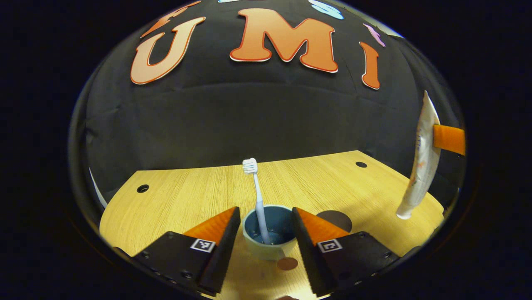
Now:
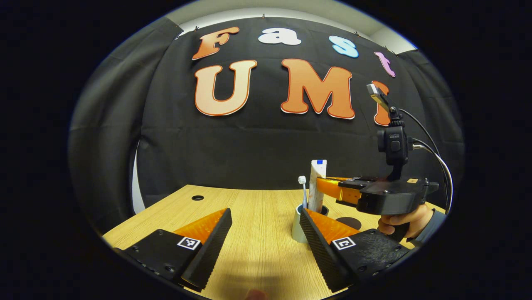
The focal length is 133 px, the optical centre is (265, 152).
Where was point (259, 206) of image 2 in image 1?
[208, 194]
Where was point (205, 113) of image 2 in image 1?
[138, 83]
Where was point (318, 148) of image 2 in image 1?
[286, 105]
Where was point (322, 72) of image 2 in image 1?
[294, 21]
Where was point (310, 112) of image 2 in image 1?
[274, 60]
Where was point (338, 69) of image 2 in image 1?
[316, 21]
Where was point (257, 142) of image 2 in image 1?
[199, 105]
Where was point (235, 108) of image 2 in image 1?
[169, 67]
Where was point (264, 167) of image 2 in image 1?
[212, 137]
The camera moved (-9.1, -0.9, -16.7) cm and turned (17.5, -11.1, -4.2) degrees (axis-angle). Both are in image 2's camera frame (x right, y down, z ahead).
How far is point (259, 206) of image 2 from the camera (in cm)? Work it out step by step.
Match in image 1: (208, 194)
Lens distortion: too large to triangulate
Estimated depth ≈ 48.4 cm
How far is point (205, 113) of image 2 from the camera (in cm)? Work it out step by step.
Match in image 1: (138, 83)
Lens distortion: too large to triangulate
Estimated depth ≈ 57.7 cm
